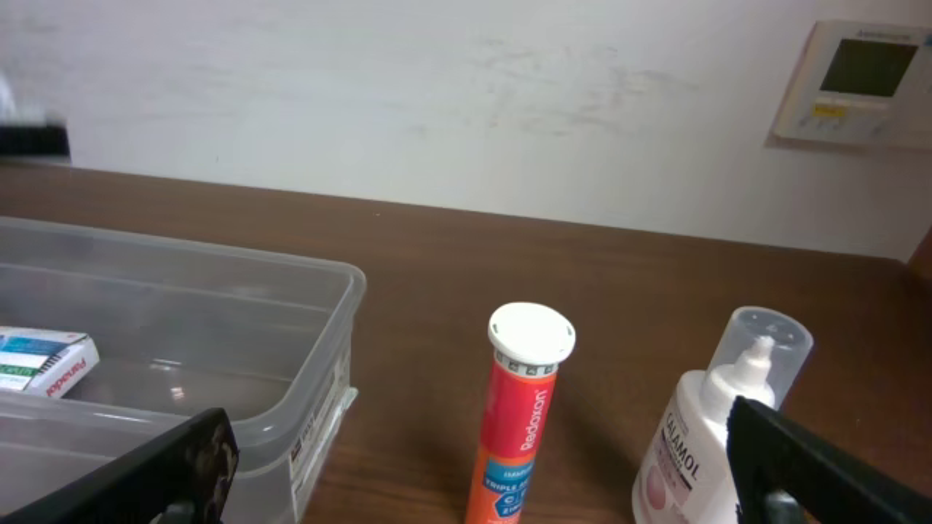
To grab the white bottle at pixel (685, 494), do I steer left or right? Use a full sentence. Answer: With respect to the fingers, the white bottle at pixel (685, 494) is located on the right.
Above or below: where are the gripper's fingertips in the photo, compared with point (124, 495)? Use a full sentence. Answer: In the photo, the gripper's fingertips are above point (124, 495).
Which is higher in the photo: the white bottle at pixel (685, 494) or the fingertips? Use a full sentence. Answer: The fingertips are higher in the photo.
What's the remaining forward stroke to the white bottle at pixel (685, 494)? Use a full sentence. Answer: In the gripper's forward direction, the gap from the tips to the white bottle at pixel (685, 494) measures 0.08 meters.
